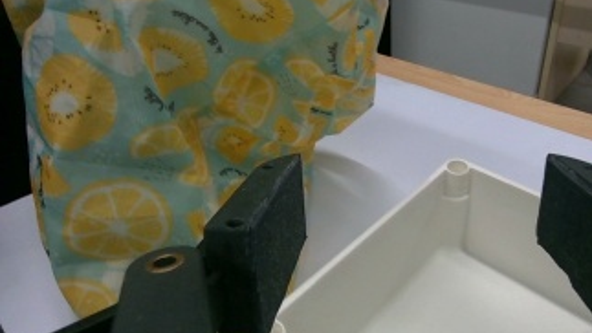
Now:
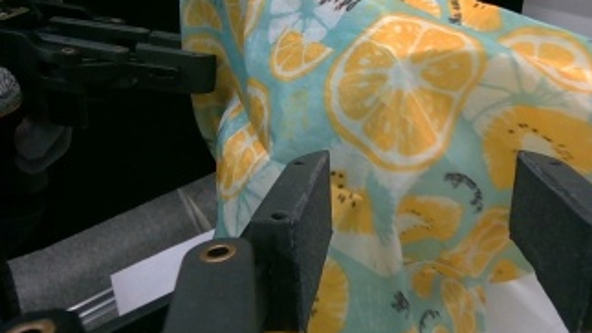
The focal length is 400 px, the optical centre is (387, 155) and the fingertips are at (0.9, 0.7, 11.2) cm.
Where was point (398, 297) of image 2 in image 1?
[148, 91]
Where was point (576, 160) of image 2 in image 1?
[274, 8]
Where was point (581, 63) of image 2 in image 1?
out of view
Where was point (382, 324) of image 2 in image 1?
[144, 116]
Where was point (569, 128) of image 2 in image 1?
out of view
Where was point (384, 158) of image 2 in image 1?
out of view
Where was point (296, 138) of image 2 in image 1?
out of view
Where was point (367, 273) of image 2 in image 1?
[127, 80]
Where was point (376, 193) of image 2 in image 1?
[118, 17]
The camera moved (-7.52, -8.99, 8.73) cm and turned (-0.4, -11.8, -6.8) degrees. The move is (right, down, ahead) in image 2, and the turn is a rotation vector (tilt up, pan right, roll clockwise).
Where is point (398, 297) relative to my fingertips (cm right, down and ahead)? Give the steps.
In image 1: (148, 91)
Lens distortion: small
Without the rotation = (148, 91) rotated by (0.4, 11.8, 6.8) degrees = (257, 73)
Disparity in y = 73 - 297 = -224 px
Pixels from centre = 73 - 155 = -82 px
Depth = (focal length * move down - pixels from centre * move ahead) / disparity = (400 * (-8.99) - (-82) * 8.73) / (-224) = (-3596 - (-715.86)) / (-224) = -2880.14 / (-224) = 12.9 cm
Right of the camera = (x - centre x) * depth / focal length = (398 - 387) * 12.9 / 400 = 0.4 cm
Down from the camera = (y - centre y) * depth / focal length = (297 - 155) * 12.9 / 400 = 4.6 cm
From the fingertips = (right, down, depth) - fingertips = (0.4, 4.6, 12.9) - (0.9, 0.7, 11.2) = (-0.5, 3.9, 1.7) cm
If I closed now, would that point be between the fingertips? no
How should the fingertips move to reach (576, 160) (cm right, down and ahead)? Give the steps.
In image 1: (274, 8)
Lens distortion: small
Without the rotation = (274, 8) rotated by (0.4, 11.8, 6.8) degrees = (376, 2)
Disparity in x = 376 - 576 = -200 px
Pixels from centre = 376 - 387 = -11 px
Depth = (focal length * move right - pixels from centre * move ahead) / disparity = (400 * (-7.52) - (-11) * 8.73) / (-200) = (-3008 - (-96.03)) / (-200) = -2911.97 / (-200) = 14.6 cm
Right of the camera = (x - centre x) * depth / focal length = (576 - 387) * 14.6 / 400 = 6.9 cm
Down from the camera = (y - centre y) * depth / focal length = (160 - 155) * 14.6 / 400 = 0.2 cm
From the fingertips = (right, down, depth) - fingertips = (6.9, 0.2, 14.6) - (0.9, 0.7, 11.2) = (6.0, -0.5, 3.4) cm
If I closed now, would that point be between the fingertips? no
